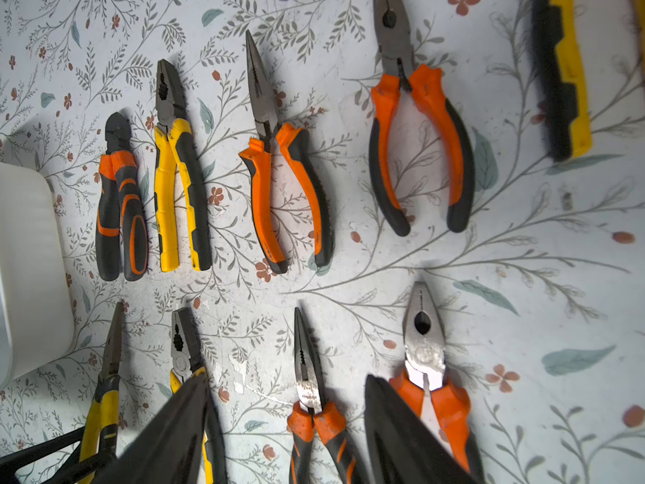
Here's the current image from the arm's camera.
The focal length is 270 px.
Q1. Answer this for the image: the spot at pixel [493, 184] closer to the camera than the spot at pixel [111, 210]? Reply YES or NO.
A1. YES

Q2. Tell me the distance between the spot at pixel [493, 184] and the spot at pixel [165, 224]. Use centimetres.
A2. About 24.9 cm apart.

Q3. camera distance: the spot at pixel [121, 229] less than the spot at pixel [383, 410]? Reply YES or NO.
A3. NO

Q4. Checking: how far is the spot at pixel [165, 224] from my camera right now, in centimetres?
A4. I'd estimate 23.1 cm.

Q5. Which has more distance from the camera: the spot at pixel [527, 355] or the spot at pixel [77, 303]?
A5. Probably the spot at pixel [77, 303].

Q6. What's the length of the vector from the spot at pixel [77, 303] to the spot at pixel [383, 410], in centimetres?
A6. Somewhere around 37.7 cm.

